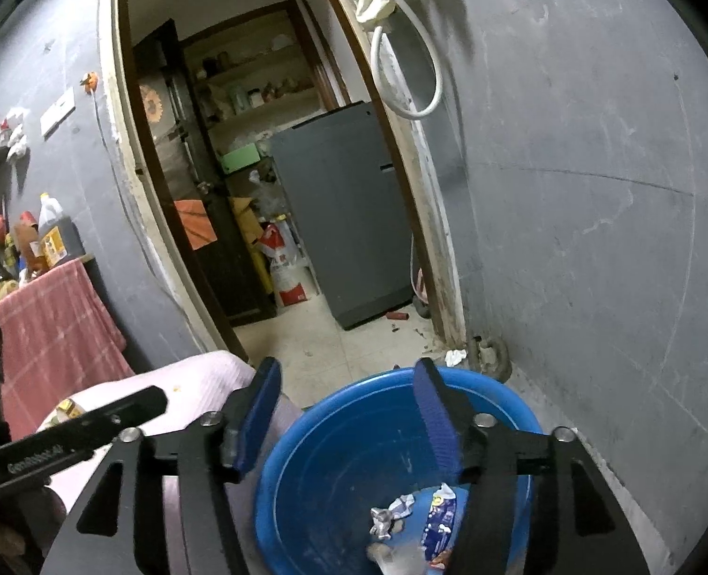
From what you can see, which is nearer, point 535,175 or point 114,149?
point 535,175

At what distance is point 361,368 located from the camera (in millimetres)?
1015

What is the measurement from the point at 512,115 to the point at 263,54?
189.1 cm

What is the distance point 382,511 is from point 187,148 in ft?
5.59

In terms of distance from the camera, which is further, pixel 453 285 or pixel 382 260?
pixel 382 260

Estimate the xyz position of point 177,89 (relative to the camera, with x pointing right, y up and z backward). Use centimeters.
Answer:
(-96.7, 111.1, -109.1)

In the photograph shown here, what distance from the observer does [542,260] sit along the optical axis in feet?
1.71

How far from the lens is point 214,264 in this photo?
4.828 ft

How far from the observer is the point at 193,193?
132.7cm

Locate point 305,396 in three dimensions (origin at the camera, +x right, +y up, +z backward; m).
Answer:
(-0.171, -0.389, -0.971)

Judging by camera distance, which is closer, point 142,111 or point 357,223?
point 142,111

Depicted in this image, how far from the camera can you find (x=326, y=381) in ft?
3.31

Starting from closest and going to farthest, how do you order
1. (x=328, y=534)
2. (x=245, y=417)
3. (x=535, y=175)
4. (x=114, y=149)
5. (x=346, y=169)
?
(x=245, y=417) < (x=328, y=534) < (x=535, y=175) < (x=114, y=149) < (x=346, y=169)

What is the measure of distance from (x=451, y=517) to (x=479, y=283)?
663 millimetres

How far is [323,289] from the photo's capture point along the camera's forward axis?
1.16m

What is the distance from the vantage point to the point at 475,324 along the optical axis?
2.921ft

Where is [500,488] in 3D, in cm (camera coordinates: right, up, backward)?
(3.6, -4.9, -5.1)

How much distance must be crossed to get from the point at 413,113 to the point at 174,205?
704mm

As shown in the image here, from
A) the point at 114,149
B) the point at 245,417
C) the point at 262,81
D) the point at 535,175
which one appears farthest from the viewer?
the point at 262,81

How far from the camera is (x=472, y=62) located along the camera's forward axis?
43.4cm

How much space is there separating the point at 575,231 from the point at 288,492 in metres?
0.58

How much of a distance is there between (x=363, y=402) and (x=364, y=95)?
1.48 metres

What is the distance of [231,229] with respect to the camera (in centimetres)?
143.5
